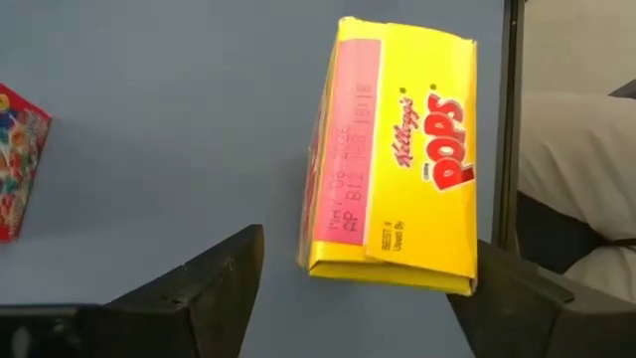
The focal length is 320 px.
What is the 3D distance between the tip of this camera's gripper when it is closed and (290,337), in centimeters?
11.0

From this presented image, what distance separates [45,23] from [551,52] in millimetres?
1615

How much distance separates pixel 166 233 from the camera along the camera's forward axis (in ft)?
0.610

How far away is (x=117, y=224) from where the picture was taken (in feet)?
0.596

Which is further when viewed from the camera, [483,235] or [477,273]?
[483,235]

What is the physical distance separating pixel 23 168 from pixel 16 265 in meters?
0.051

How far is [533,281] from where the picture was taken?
0.066 metres

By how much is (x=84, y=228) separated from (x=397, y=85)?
18.5 centimetres

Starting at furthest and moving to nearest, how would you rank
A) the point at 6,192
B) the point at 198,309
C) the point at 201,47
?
the point at 201,47 > the point at 6,192 > the point at 198,309

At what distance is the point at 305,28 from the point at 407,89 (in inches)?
7.10

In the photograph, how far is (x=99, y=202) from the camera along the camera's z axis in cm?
18.2

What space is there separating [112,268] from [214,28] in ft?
0.544

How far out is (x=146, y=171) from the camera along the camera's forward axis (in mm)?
191

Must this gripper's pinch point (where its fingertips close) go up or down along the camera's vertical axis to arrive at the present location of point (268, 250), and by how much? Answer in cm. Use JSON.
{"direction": "down", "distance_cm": 2.2}

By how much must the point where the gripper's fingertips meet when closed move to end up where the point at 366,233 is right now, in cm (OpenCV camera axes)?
(0.0, -0.7, -3.6)

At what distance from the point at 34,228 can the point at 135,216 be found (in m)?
0.051

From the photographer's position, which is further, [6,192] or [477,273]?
[6,192]

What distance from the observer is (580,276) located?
1.305 ft

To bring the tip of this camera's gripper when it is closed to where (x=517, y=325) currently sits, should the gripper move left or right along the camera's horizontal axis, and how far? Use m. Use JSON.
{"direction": "right", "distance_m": 0.031}

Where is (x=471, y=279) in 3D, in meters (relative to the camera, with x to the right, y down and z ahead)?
(0.036, 0.023, 0.077)

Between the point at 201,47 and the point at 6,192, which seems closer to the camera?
the point at 6,192

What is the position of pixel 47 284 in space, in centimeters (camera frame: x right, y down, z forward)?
(-14.5, 5.4, 16.8)

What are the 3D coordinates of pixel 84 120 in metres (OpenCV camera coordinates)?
(-0.141, -0.037, 0.190)

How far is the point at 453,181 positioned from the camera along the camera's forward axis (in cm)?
7.9

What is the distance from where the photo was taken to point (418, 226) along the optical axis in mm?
75

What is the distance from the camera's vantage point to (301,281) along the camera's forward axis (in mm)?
196

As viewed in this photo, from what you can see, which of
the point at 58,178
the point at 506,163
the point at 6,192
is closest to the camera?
the point at 6,192
